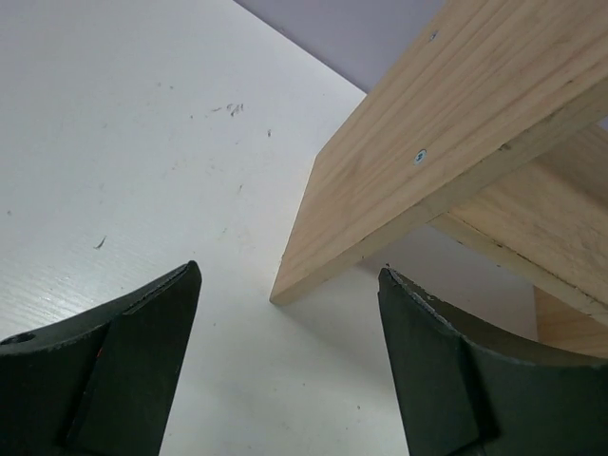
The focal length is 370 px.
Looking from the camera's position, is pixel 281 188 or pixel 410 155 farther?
pixel 281 188

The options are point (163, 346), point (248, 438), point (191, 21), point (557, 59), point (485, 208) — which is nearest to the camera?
point (163, 346)

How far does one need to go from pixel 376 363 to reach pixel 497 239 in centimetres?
22.9

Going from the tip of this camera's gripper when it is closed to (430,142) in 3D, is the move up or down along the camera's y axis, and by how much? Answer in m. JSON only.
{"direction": "up", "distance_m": 0.067}

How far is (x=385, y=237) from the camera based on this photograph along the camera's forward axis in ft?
0.721

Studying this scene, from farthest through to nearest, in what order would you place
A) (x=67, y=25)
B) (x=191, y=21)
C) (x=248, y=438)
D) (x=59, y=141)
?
(x=191, y=21) > (x=67, y=25) > (x=59, y=141) > (x=248, y=438)

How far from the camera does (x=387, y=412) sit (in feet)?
1.205

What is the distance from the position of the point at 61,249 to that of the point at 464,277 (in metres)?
0.455

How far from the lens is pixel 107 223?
32.2 centimetres

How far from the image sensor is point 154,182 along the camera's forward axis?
355 mm

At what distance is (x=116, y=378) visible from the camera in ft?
0.278

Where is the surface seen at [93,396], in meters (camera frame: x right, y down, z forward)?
(-0.043, 0.034, 0.076)

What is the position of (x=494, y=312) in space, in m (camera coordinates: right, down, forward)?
(0.255, 0.109, 0.491)

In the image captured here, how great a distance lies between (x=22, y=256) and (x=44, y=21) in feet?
0.816

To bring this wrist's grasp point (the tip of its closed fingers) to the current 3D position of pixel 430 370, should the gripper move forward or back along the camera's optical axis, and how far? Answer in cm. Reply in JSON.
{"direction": "back", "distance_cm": 5.9}

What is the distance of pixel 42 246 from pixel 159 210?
0.096 metres

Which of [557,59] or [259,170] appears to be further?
[259,170]

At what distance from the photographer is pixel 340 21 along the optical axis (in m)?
0.491

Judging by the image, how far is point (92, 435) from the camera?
76 mm

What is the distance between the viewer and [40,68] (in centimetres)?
34.9

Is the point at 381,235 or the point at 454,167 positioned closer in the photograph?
the point at 454,167

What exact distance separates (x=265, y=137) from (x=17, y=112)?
0.774 feet

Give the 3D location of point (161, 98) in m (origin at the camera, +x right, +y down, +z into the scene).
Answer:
(-0.150, -0.141, 0.394)

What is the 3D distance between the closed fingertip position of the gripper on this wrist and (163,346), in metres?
0.054

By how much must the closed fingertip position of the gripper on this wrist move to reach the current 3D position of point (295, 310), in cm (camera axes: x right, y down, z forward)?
(-0.1, 6.1, 21.7)

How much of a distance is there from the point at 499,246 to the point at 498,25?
11.8 cm

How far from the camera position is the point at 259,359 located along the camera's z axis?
333mm
